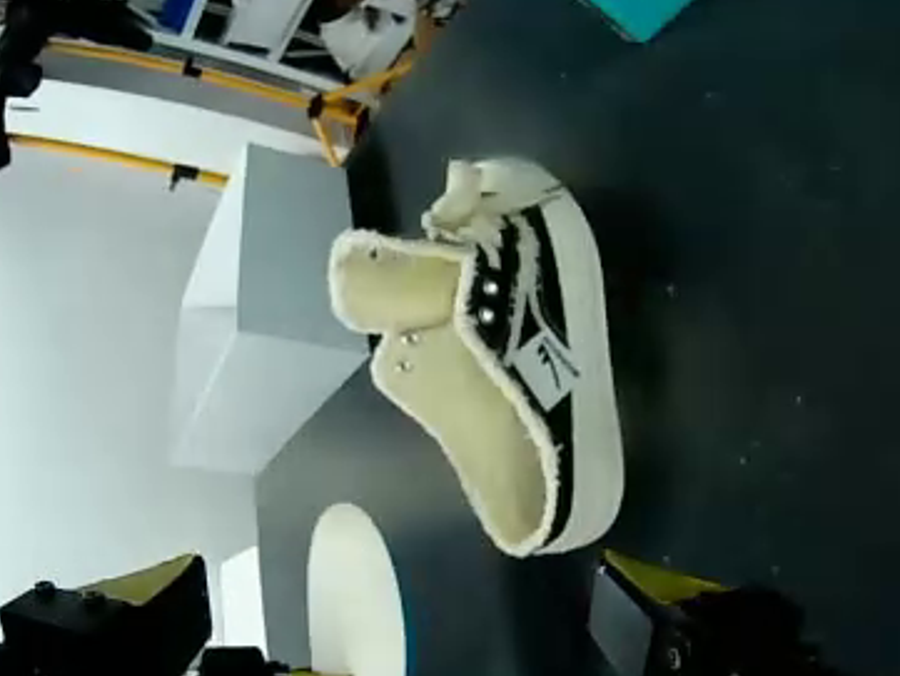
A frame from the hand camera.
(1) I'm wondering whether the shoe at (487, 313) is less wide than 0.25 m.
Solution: yes
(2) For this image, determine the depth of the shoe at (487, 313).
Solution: 0.254 m
